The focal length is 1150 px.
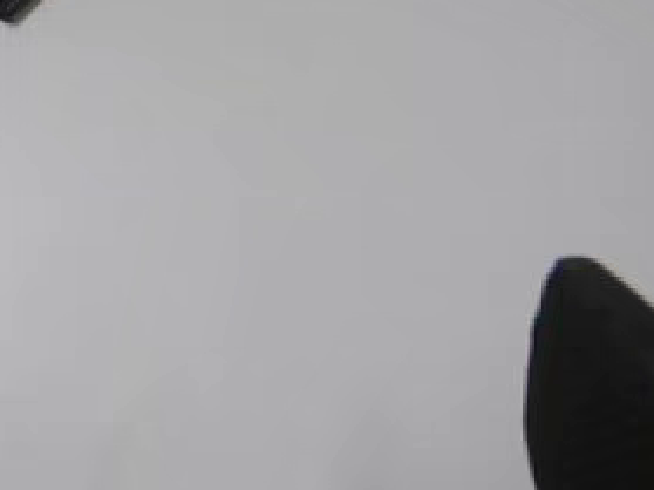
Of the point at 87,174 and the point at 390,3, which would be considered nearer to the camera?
the point at 87,174

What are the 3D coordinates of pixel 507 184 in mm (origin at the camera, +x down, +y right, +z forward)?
(-19, 57, 365)

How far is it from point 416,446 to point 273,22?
145mm

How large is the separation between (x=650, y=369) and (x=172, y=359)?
9.80 inches

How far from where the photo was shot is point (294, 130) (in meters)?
0.365

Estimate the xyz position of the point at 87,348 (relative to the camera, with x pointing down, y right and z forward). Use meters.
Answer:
(0.030, -0.069, 0.334)

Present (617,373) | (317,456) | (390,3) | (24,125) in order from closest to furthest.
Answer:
(617,373), (317,456), (24,125), (390,3)

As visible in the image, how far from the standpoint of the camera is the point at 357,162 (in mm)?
363

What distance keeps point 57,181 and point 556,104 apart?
16.3cm

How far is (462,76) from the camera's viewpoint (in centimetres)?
37.8

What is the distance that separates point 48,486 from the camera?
0.320 m

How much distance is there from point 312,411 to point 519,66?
13.5 cm

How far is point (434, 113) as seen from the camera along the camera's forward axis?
37.2 cm

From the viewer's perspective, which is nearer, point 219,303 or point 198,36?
point 219,303

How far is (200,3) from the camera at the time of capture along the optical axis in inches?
14.95

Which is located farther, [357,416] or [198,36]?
[198,36]

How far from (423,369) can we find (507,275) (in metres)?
0.040

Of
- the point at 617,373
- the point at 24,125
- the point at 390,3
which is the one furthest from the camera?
the point at 390,3

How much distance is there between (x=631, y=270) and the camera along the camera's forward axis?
359 mm

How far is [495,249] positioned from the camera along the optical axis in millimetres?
357

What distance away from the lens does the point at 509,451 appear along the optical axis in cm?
33.6

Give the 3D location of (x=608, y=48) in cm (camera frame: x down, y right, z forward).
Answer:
(-6.6, 9.4, 38.8)

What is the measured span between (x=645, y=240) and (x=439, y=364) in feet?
0.254
